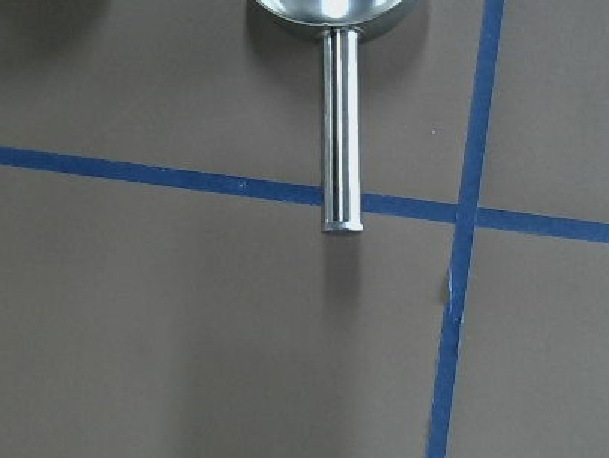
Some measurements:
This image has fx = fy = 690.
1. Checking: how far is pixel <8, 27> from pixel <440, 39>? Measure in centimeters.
23.5cm.
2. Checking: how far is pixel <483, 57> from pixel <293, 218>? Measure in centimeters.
13.0cm.
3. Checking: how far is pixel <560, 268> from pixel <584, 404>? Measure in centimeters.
6.9cm.
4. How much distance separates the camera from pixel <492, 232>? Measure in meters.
0.349m.
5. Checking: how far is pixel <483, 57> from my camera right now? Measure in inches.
13.9in.
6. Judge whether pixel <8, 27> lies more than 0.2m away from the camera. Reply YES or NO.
YES.
